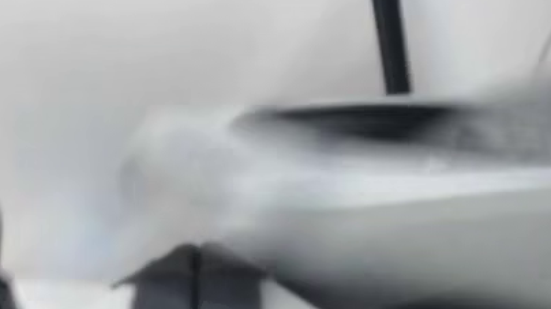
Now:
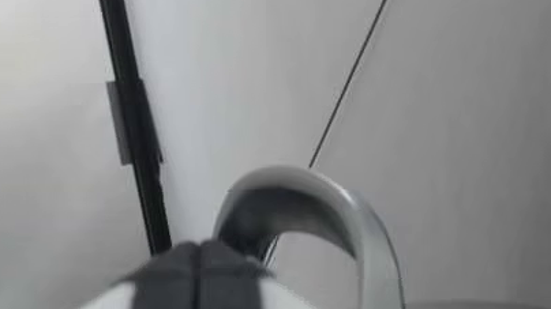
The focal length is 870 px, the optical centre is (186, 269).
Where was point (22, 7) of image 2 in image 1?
out of view
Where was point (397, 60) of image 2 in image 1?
out of view
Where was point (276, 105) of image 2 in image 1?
out of view
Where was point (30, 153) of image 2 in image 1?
out of view
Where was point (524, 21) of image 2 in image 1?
out of view
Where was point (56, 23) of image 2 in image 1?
out of view
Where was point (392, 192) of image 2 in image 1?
out of view
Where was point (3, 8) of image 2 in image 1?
out of view
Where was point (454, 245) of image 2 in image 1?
out of view
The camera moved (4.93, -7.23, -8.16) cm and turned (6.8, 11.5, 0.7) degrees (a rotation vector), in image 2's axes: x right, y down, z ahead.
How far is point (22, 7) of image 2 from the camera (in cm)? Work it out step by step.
Match in image 1: out of view, so can't triangulate
Depth by eye ≈ 83.2 cm
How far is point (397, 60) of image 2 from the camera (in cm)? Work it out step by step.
Match in image 1: out of view, so can't triangulate
Depth by eye ≈ 47.2 cm
